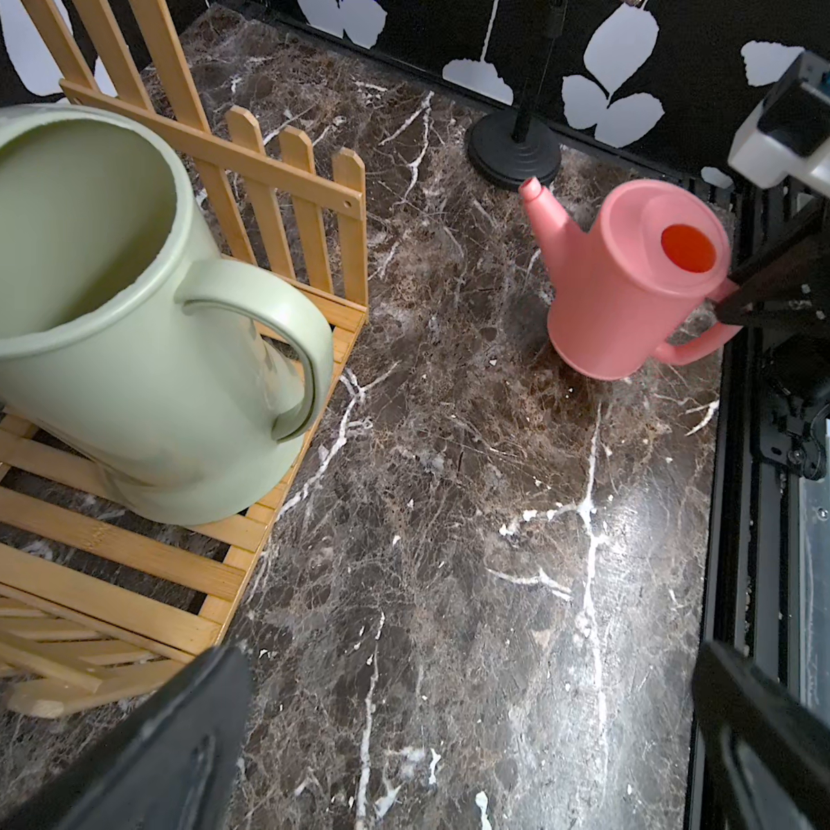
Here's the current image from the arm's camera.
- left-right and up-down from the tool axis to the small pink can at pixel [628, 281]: Right 10.3 cm, then up 1.8 cm.
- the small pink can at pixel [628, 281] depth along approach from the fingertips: 23.5 cm.
